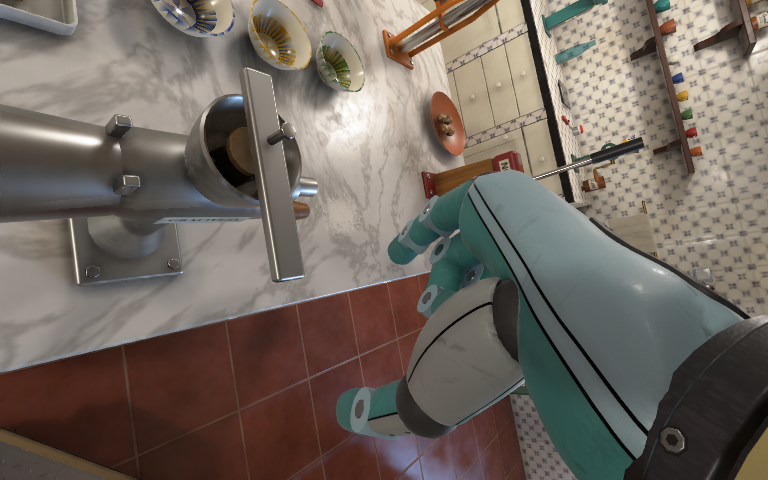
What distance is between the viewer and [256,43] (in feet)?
2.00

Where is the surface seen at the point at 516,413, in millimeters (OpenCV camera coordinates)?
(1094, 1433, 3097)

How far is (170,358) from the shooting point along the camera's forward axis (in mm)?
1217

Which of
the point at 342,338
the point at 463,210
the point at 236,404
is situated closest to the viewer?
the point at 463,210

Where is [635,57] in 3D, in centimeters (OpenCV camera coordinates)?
(164.2, -119.2, 244.9)

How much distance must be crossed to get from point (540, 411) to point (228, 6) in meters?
0.68

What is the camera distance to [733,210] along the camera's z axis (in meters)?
2.23

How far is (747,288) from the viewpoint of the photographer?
7.238ft

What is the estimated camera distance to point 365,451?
1.79m

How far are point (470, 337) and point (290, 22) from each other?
73.9 centimetres

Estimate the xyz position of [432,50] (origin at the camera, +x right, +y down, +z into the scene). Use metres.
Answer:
(0.157, -0.615, 1.216)

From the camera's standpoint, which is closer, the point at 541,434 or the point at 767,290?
the point at 767,290

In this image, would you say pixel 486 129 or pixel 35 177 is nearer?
pixel 35 177

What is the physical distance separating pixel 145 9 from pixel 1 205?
0.44 metres

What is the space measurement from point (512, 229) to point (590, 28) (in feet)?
10.64

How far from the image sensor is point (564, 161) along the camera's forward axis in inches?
87.47

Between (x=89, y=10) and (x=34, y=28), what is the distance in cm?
7.1

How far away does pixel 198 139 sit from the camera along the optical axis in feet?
0.81

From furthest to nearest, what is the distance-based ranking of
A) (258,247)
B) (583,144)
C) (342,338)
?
(583,144) > (342,338) > (258,247)

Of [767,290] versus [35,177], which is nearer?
[35,177]

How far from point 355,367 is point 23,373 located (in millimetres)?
1212

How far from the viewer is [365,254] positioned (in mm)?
774

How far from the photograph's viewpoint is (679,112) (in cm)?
219.8
